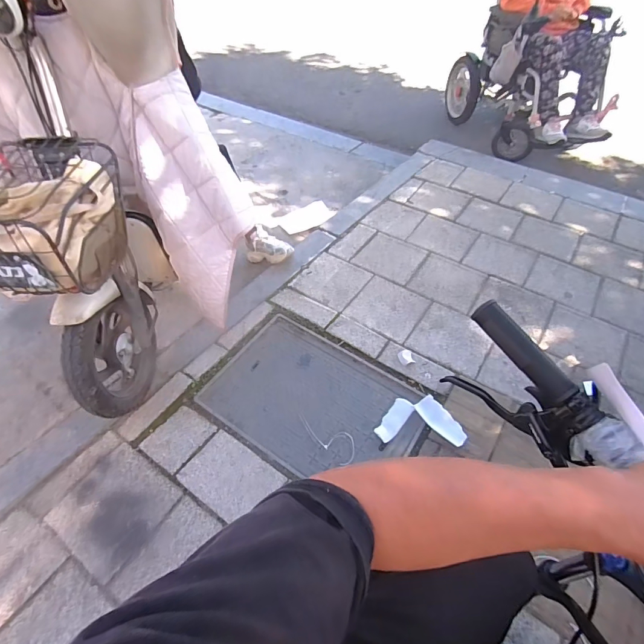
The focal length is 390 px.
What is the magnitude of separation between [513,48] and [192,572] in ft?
8.495

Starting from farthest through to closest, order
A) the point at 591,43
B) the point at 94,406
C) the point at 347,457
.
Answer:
the point at 591,43 > the point at 347,457 > the point at 94,406

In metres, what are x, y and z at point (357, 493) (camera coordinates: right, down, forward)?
(0.029, 0.139, 0.318)

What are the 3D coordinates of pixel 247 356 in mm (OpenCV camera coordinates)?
(-246, 116, 1305)

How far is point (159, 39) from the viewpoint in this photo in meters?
0.816

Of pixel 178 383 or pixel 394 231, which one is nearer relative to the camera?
pixel 178 383

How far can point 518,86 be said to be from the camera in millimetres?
2112

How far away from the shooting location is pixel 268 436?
114.6cm

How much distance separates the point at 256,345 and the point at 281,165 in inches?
54.35

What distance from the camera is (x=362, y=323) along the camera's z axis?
1.386 meters

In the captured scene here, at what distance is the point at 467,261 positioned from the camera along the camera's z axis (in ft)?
5.218

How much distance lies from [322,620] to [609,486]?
0.785ft

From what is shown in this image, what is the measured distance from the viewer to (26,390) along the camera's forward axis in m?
1.229

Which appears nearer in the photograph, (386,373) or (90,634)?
(90,634)

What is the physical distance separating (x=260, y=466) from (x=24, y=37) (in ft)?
3.564

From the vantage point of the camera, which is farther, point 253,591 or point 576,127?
point 576,127

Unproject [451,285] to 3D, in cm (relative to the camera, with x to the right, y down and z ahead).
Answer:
(49.8, -14.0, 150.7)

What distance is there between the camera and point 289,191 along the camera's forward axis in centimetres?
211.6

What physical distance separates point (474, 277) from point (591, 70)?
139.5 centimetres

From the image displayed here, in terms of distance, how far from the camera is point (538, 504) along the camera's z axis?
30.3 centimetres

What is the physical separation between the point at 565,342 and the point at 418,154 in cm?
130.1

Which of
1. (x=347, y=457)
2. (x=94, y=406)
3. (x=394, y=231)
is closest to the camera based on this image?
(x=94, y=406)

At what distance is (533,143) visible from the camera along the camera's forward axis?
2.172 metres
